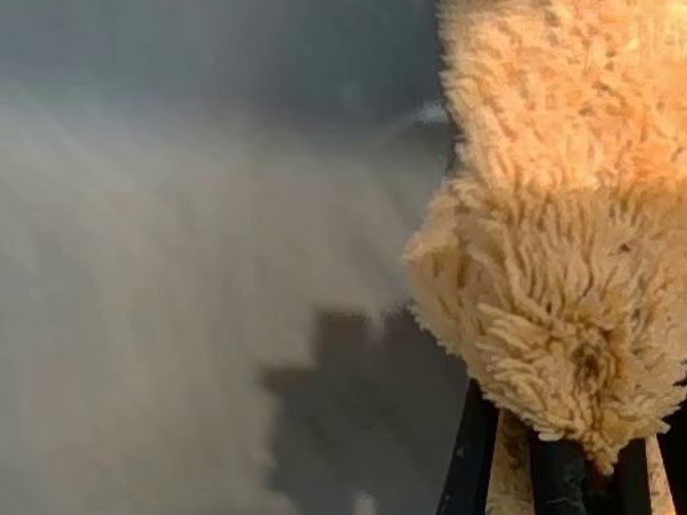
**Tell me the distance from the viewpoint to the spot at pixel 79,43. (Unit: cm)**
17.0 centimeters

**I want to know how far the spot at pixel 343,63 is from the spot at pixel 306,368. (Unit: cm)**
6.3 centimeters

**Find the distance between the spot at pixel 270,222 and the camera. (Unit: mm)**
183 millimeters

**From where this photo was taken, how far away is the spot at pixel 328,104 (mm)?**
178 millimeters

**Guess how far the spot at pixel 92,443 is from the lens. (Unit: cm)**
19.1 centimeters

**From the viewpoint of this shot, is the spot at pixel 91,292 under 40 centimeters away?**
yes

